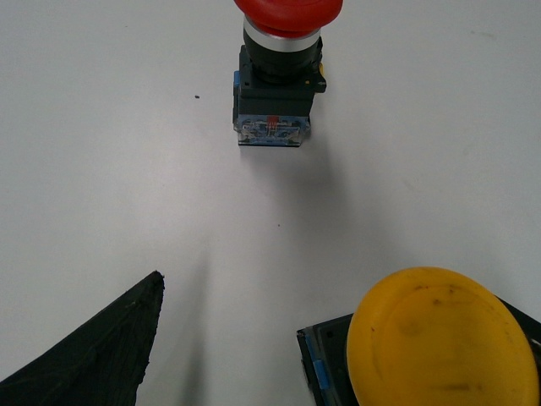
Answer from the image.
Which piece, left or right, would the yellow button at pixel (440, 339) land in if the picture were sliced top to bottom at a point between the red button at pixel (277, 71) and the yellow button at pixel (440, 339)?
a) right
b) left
a
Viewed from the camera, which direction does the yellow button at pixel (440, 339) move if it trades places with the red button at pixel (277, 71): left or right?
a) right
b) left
b
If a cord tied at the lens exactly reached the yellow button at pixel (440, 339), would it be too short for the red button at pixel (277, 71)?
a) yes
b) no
a
